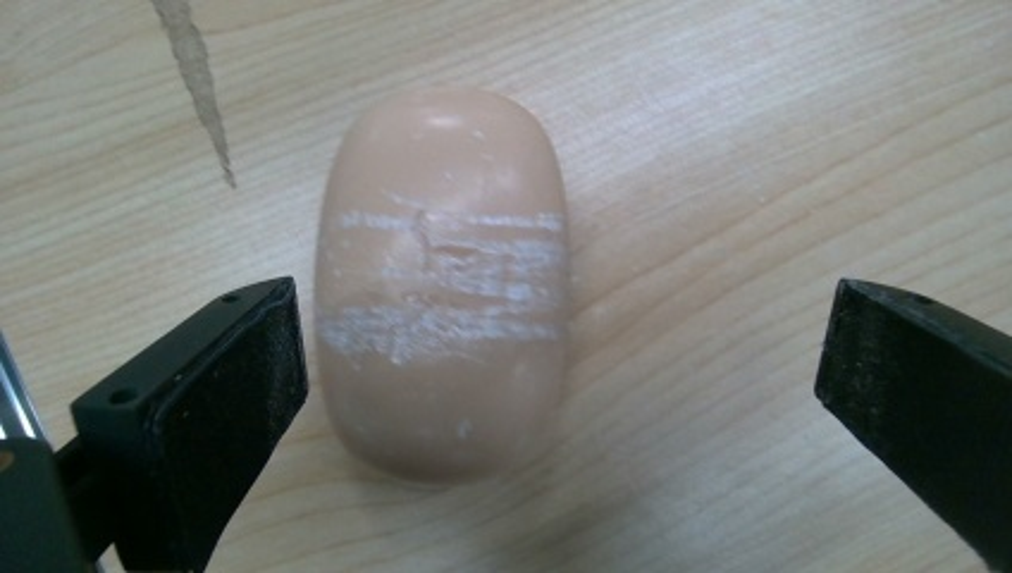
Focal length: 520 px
**Question:** what length is the beige oval soap bar
A rough figure will do.
**Answer:** 4 inches

**Question:** Exceeds 5 inches in width: the beige oval soap bar? Answer yes or no.
**Answer:** no

